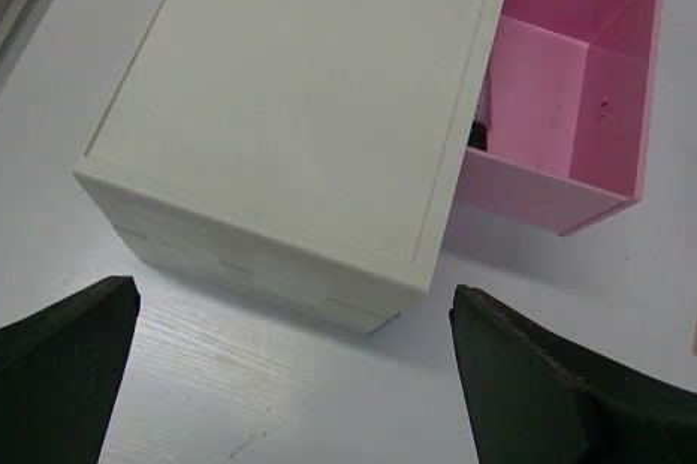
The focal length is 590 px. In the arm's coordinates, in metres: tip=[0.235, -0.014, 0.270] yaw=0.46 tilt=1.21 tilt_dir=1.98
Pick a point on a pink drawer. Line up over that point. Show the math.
Pink drawer: pixel (572, 90)
Going straight down, the gripper lands at: (262, 380)
Error right in the picture ≈ 0.197 m
Error up in the picture ≈ 0.183 m
Picture right, in the arm's axes = (cos(yaw), sin(yaw)) = (cos(0.46), sin(0.46)) = (0.896, 0.444)
Picture up, in the arm's axes = (-sin(yaw), cos(yaw)) = (-0.444, 0.896)
Move = error right × picture right + error up × picture up = 0.197 × (0.896, 0.444) + 0.183 × (-0.444, 0.896) = (0.095, 0.251) m
New position = tip + move = (0.235, -0.014) + (0.095, 0.251) = (0.330, 0.237) m
Distance to move = √(0.095² + 0.251²) = 0.268 m
Lined up before the move (within 0.02 m)? 0.268 ≥ 0.02, so no
